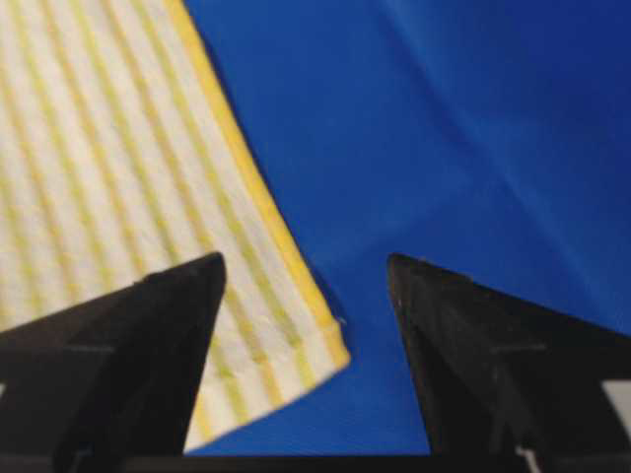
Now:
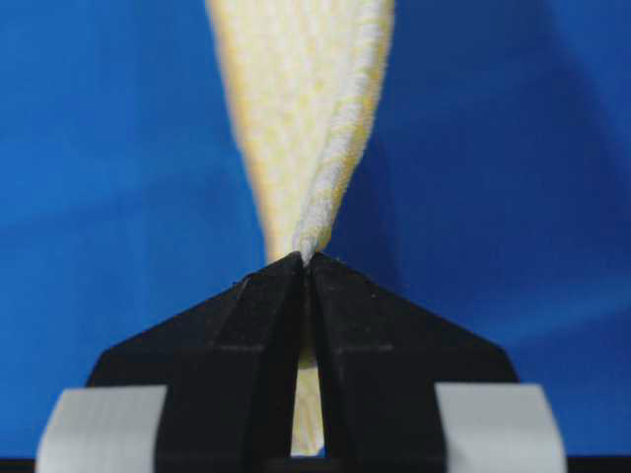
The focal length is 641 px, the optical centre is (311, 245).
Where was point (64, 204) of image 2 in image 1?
out of view
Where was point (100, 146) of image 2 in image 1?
out of view
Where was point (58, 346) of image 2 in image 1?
out of view
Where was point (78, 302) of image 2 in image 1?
out of view
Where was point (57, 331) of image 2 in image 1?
out of view
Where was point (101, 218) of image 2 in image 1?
out of view
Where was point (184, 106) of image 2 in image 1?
out of view
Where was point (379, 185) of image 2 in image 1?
out of view
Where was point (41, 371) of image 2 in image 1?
out of view
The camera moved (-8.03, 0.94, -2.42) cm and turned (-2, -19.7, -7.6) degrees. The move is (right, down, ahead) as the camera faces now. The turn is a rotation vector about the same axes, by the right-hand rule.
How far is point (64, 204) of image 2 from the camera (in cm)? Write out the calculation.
Match in image 1: out of view, so can't triangulate
Depth ≈ 36.1 cm
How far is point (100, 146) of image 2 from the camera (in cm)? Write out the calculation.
Match in image 1: out of view, so can't triangulate
Depth ≈ 37.0 cm
